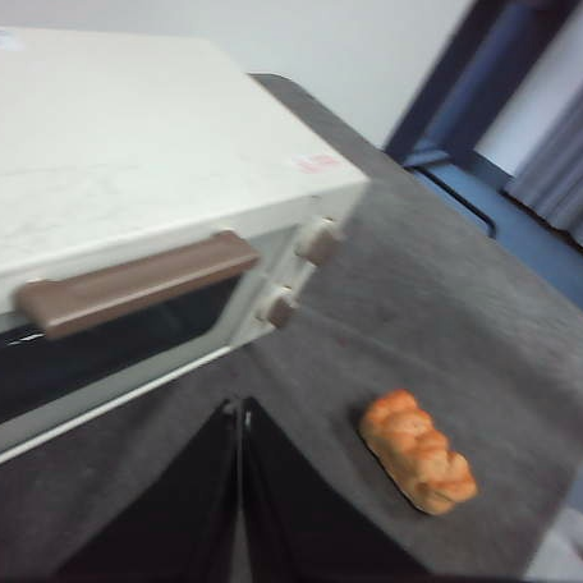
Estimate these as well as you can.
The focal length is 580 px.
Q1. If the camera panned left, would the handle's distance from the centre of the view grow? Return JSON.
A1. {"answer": "no"}

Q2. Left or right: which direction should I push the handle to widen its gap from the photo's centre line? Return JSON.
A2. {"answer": "left"}

